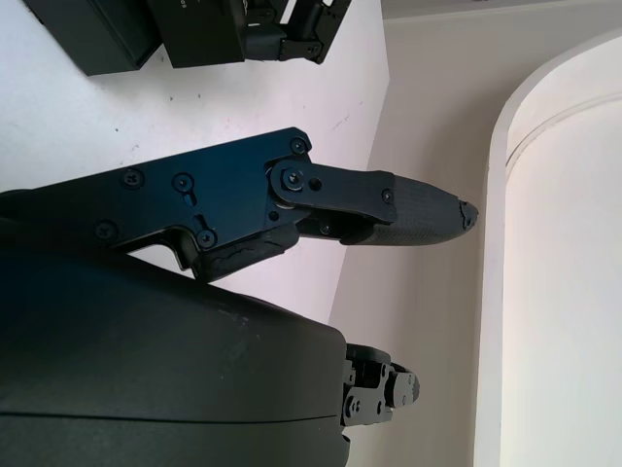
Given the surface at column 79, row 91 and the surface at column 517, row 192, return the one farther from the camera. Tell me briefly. I'd go with the surface at column 517, row 192.
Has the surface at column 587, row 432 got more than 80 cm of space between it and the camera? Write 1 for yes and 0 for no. 0
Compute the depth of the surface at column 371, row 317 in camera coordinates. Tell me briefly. Around 71.0 cm.
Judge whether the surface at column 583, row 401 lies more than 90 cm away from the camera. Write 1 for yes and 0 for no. 0
